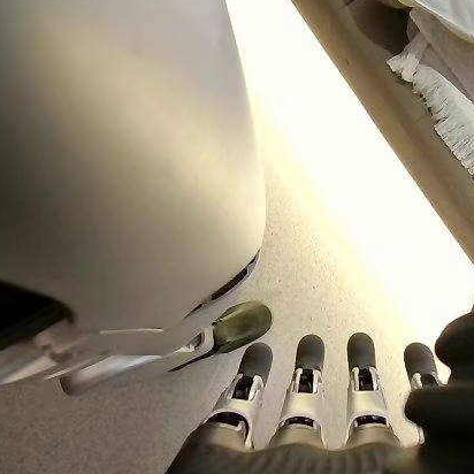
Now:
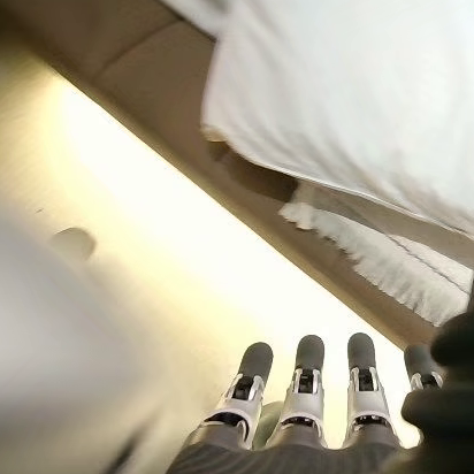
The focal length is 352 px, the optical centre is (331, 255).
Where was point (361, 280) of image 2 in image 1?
[438, 141]
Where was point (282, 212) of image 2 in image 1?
[390, 61]
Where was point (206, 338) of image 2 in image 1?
[281, 173]
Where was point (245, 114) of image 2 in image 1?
out of view
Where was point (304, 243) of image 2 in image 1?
[398, 99]
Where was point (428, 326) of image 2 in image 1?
out of view
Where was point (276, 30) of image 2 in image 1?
out of view
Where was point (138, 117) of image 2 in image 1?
out of view
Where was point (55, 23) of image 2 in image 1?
out of view
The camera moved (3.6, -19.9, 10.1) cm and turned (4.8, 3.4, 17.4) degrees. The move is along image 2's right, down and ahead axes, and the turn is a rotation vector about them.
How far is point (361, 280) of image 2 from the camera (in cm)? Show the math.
Same point in image 1: (438, 141)
Lens distortion: small
Without the rotation = (438, 141) rotated by (-4.8, -3.4, -17.4) degrees = (381, 151)
Shift in y = 151 - 280 = -129 px
Pixels from centre = 151 - 255 = -104 px
Depth = (focal length * move down - pixels from centre * move ahead) / shift = (352 * (-19.9) - (-104) * 10.1) / (-129) = (-7004.8 - (-1050.4)) / (-129) = -5954.4 / (-129) = 46.2 cm
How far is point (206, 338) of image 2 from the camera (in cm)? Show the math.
Same point in image 1: (281, 173)
Lens distortion: small
Without the rotation = (281, 173) rotated by (-4.8, -3.4, -17.4) degrees = (243, 224)
Shift in y = 224 - 338 = -114 px
Pixels from centre = 224 - 255 = -31 px
Depth = (focal length * move down - pixels from centre * move ahead) / shift = (352 * (-19.9) - (-31) * 10.1) / (-114) = (-7004.8 - (-313.1)) / (-114) = -6691.7 / (-114) = 58.7 cm
